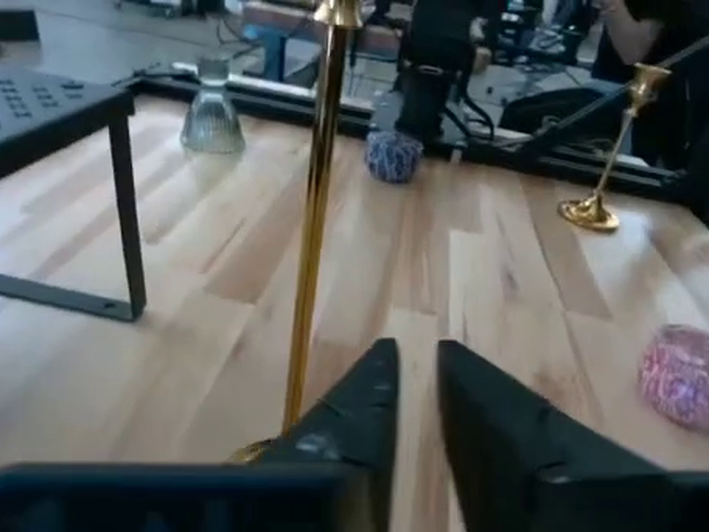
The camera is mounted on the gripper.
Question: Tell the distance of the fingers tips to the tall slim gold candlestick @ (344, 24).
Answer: 8.0 cm

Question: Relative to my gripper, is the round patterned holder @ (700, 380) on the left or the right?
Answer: right

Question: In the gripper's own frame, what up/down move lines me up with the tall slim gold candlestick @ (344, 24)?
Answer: up: 7.2 cm

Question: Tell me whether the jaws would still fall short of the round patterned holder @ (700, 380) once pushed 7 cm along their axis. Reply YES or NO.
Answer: YES

